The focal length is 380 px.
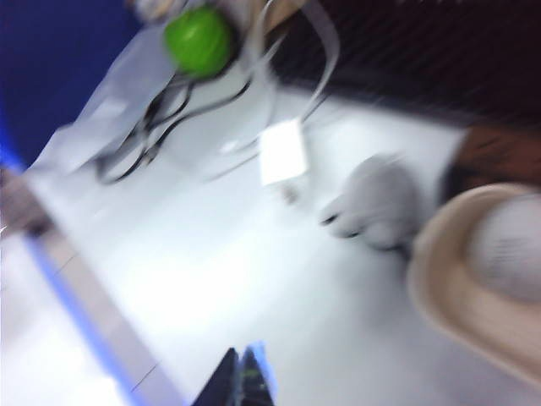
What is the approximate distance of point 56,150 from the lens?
441 millimetres

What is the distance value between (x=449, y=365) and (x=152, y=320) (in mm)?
258

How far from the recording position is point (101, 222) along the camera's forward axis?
45.5 centimetres

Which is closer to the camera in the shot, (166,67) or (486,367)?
(486,367)

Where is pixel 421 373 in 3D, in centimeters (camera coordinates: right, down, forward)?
(10.3, 12.1, 27.2)

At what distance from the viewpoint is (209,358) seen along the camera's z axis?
33.1 cm

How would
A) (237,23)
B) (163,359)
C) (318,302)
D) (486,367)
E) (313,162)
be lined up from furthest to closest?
(237,23) > (313,162) > (163,359) > (318,302) > (486,367)

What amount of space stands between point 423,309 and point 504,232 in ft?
0.23

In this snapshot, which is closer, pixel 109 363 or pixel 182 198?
pixel 109 363

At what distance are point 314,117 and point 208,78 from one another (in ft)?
0.59

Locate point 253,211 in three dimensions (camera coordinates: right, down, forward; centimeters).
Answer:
(-2.3, 1.0, 38.9)

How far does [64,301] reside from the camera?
415 millimetres

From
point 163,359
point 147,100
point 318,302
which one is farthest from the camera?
point 147,100

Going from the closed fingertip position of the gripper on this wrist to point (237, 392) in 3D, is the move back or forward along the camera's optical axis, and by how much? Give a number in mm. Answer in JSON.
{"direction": "back", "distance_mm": 19}

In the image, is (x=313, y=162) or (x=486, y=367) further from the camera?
(x=313, y=162)

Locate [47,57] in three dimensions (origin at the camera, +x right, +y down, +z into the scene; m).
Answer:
(-0.295, -0.186, 0.499)

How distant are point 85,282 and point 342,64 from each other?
359mm

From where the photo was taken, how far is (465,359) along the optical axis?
0.27 metres

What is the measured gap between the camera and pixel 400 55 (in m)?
0.37

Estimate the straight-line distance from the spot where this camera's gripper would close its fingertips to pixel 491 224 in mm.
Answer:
211

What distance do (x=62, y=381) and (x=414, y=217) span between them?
35.1cm

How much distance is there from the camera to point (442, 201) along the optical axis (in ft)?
1.04

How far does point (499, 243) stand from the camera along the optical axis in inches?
9.41

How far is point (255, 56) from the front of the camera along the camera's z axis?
1.667ft

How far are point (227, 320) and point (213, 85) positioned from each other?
1.019 ft

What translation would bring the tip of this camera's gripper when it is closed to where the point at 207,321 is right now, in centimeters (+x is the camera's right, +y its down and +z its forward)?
(-5.2, 7.1, 25.2)

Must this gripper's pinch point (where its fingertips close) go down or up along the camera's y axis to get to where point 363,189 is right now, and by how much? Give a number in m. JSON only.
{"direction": "up", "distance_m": 0.046}
